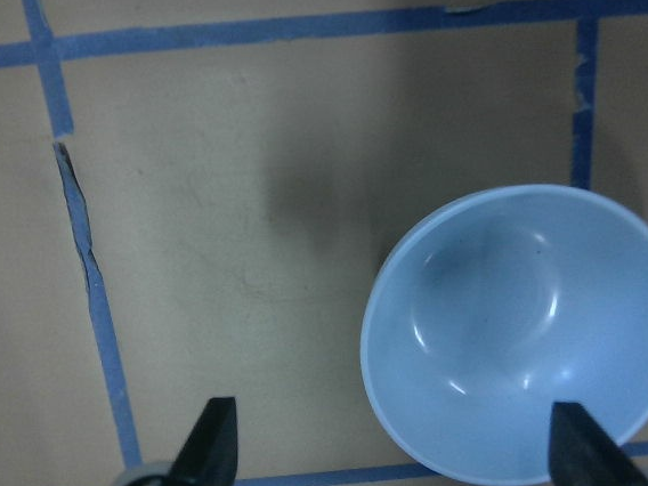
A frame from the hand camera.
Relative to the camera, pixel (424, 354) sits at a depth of 0.261 meters.
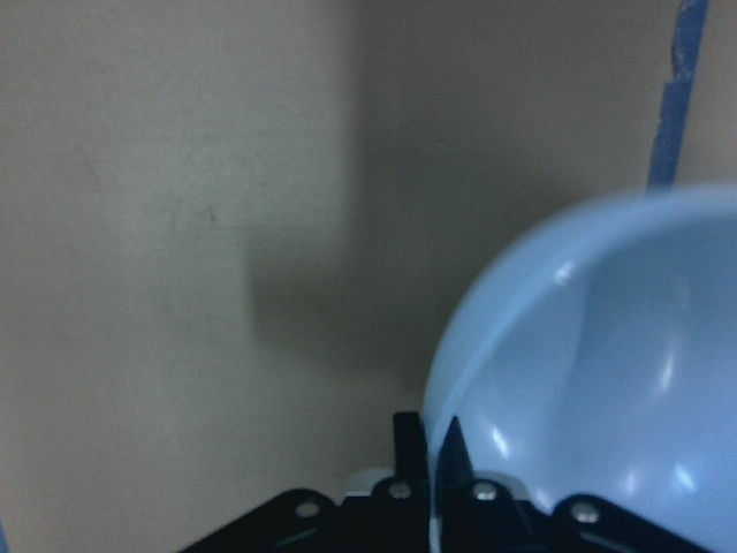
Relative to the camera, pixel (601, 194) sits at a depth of 0.186 meters.
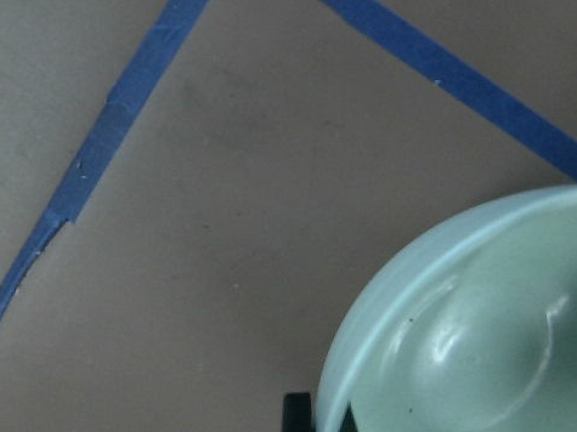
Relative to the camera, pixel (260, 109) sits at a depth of 0.176 meters.
